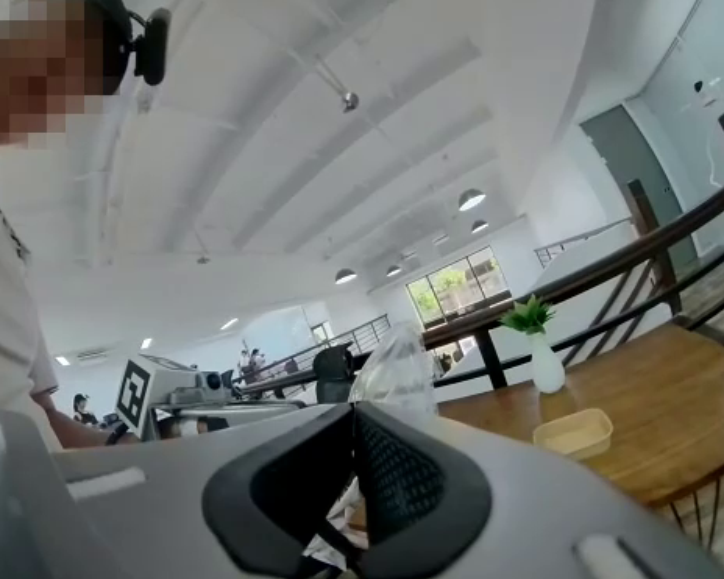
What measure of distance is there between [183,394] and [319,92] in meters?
3.517

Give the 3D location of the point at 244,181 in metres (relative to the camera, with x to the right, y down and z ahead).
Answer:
(-1.938, -1.783, 3.438)

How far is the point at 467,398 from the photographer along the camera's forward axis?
0.875 metres

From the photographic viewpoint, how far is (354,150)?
3.721 m

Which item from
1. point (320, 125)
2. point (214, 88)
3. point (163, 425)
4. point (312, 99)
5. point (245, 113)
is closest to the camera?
point (163, 425)

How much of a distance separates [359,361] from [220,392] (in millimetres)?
1044

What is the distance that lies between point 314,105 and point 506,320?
342.2 cm

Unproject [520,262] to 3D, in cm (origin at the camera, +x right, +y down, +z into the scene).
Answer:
(438.5, -73.1, 581.9)

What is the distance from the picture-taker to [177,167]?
2470 millimetres

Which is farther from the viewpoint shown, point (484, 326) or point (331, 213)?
point (331, 213)

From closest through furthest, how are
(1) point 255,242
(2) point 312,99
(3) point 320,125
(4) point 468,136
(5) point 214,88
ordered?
(5) point 214,88 < (2) point 312,99 < (3) point 320,125 < (4) point 468,136 < (1) point 255,242

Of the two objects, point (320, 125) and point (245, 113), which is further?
point (320, 125)

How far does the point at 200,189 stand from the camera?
3024mm

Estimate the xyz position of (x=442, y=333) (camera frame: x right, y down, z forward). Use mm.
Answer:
(357, 194, 1008)

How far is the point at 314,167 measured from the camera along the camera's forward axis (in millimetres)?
3754

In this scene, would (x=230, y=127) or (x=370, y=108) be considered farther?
(x=370, y=108)

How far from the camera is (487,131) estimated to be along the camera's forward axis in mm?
4070

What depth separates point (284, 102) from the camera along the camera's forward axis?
213.7cm

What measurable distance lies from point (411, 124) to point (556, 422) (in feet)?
14.572

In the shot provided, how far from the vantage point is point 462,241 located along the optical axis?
6.341m

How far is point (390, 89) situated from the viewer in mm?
2798

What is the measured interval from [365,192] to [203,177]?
3.185 m

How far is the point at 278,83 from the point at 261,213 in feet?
8.954
